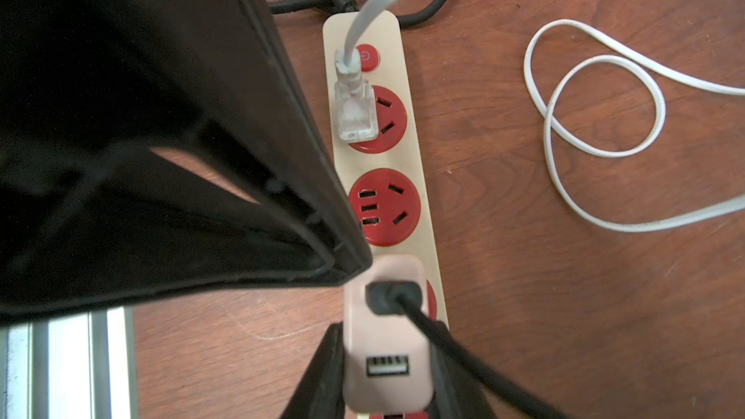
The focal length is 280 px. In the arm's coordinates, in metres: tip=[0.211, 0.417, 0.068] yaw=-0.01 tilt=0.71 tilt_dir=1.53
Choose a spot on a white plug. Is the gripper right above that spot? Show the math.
White plug: pixel (359, 123)
Going straight down, the gripper lands at: (391, 340)
Error right in the image ~ -0.016 m
Error up in the image ~ 0.085 m
Image right, in the arm's axes = (cos(yaw), sin(yaw)) = (cos(-0.01), sin(-0.01)) = (1.000, -0.010)
Image up, in the arm's axes = (-sin(yaw), cos(yaw)) = (0.010, 1.000)
Move = error right * image right + error up * image up = -0.016 * (1.000, -0.010) + 0.085 * (0.010, 1.000) = (-0.015, 0.085) m
Goal = tip + move = (0.211, 0.417) + (-0.015, 0.085) = (0.196, 0.502) m
Distance to move = sqrt((-0.015)**2 + 0.085**2) = 0.086 m
Lined up (within 0.02 m)? 0.086 >= 0.02, so no
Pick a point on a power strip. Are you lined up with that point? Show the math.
Power strip: pixel (381, 55)
Going straight down, the gripper lands at: (391, 340)
Error right in the image ~ -0.005 m
Error up in the image ~ 0.130 m
Image right, in the arm's axes = (cos(yaw), sin(yaw)) = (cos(-0.01), sin(-0.01)) = (1.000, -0.010)
Image up, in the arm's axes = (-sin(yaw), cos(yaw)) = (0.010, 1.000)
Move = error right * image right + error up * image up = -0.005 * (1.000, -0.010) + 0.130 * (0.010, 1.000) = (-0.004, 0.130) m
Goal = tip + move = (0.211, 0.417) + (-0.004, 0.130) = (0.207, 0.547) m
Distance to move = sqrt((-0.004)**2 + 0.130**2) = 0.130 m
Lined up (within 0.02 m)? 0.130 >= 0.02, so no
